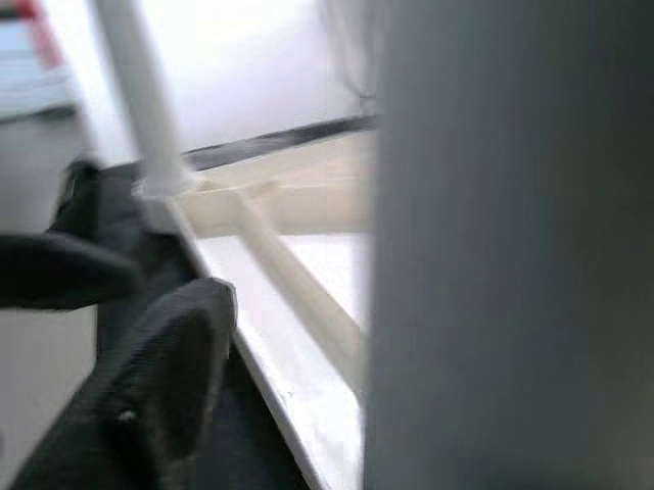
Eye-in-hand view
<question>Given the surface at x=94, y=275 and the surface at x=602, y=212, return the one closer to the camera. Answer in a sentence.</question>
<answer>It's the surface at x=602, y=212.</answer>
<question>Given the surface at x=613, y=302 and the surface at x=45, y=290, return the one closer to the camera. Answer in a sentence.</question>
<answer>It's the surface at x=613, y=302.</answer>
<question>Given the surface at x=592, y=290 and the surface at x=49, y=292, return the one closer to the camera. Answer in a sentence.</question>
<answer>It's the surface at x=592, y=290.</answer>
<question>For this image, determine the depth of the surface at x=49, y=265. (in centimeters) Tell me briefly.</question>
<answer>13.3 centimetres.</answer>
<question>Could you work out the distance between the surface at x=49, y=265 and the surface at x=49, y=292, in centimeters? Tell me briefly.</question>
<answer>Straight line: 0.9 centimetres.</answer>
